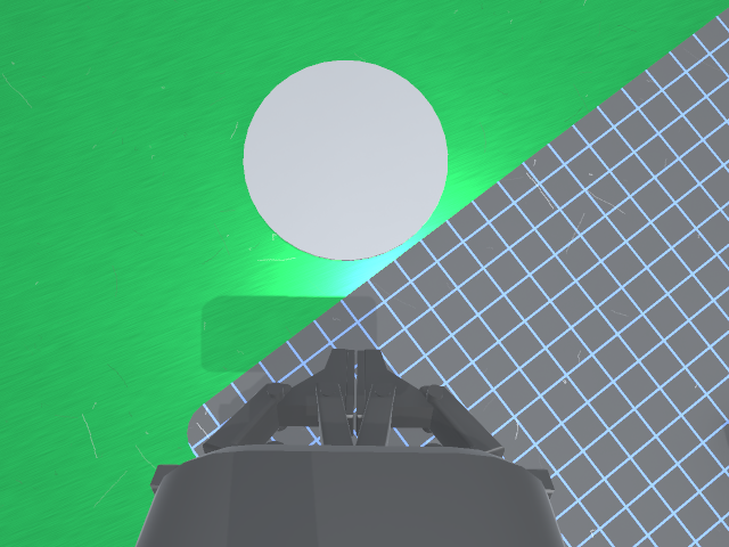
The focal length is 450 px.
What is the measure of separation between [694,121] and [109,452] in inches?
12.88

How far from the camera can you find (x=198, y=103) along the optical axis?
0.223 metres

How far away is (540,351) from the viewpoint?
0.712 feet

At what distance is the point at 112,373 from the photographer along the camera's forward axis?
0.212 meters

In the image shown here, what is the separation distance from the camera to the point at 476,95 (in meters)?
0.227

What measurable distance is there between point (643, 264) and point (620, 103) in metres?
0.082

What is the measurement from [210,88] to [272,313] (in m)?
0.116

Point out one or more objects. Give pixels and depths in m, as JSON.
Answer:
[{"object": "coaster", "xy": [345, 160], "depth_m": 0.218}]

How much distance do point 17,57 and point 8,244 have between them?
0.093m

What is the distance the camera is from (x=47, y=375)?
211 millimetres

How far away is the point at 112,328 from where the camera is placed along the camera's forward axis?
0.701ft

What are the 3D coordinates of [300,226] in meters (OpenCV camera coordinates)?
(-0.031, -0.023, 0.215)

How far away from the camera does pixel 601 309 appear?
0.719ft

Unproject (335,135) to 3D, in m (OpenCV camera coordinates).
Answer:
(-0.014, -0.067, 0.219)

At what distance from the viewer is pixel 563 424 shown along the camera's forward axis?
214 millimetres
